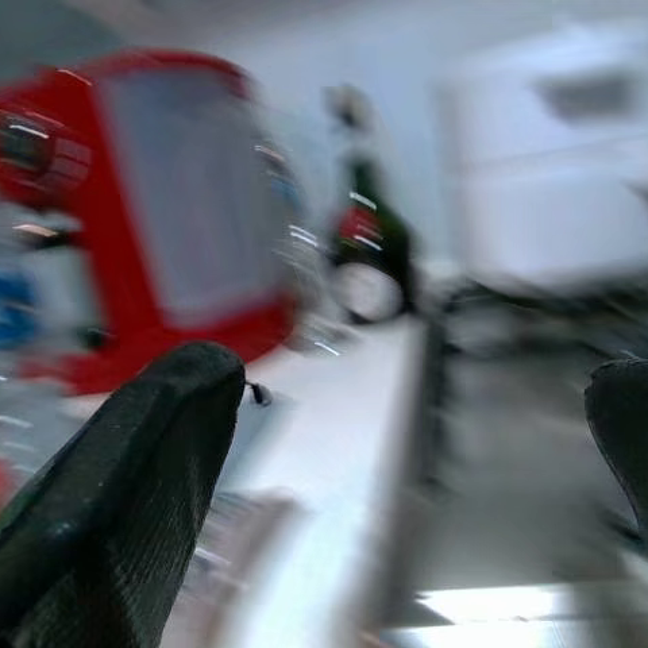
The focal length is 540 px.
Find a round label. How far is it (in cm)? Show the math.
Position in the image: (369, 293)
Edges: (335, 276), (400, 308)
Span in pixels = √((400 - 335)² + (308 - 276)²) = 72 px
Actual span ≈ 7.2 cm
Depth = focal length · actual span / span in pixels = 540 · 7.2 / 72 = 54.0 cm
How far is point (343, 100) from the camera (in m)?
0.580
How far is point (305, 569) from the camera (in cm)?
22.2
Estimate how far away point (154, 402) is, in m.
0.069
